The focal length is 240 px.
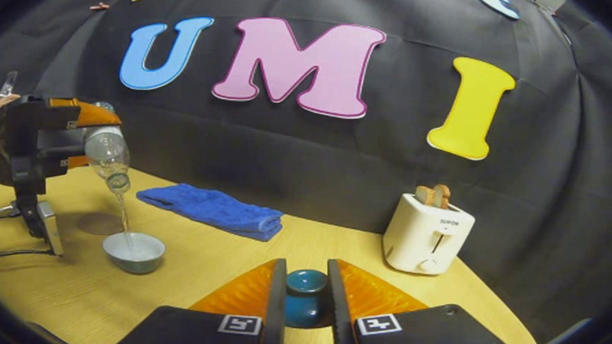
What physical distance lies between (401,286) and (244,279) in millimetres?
324

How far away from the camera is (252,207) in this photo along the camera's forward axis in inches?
21.41

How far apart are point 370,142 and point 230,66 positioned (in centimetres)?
40.6

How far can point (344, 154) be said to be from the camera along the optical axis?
0.520 m

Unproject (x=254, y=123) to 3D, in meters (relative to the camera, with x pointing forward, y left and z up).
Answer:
(0.536, 0.121, 0.133)

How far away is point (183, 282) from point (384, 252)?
37.7 cm

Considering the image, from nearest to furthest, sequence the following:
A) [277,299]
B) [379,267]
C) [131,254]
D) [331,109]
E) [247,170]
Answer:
[277,299] < [131,254] < [379,267] < [331,109] < [247,170]

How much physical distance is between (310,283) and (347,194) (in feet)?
1.427

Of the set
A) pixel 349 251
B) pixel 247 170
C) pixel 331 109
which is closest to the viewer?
pixel 349 251

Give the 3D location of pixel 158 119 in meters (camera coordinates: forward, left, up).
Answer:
(0.579, 0.444, 0.190)

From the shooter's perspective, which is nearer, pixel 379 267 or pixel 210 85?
pixel 379 267

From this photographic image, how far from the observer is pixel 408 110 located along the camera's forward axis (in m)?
0.468

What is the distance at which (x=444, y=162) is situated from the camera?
47.8cm

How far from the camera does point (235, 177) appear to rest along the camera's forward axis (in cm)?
58.0

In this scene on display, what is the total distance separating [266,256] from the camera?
359mm

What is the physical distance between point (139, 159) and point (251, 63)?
51.4 cm

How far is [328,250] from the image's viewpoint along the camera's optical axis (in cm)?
42.9

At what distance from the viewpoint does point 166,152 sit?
1.973ft

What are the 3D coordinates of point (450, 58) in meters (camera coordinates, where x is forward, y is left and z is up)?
(0.408, -0.354, 0.326)

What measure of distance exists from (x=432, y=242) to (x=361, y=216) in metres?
0.230

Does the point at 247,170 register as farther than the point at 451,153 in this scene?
Yes

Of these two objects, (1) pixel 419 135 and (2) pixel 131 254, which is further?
(1) pixel 419 135

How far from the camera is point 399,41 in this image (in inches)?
16.88
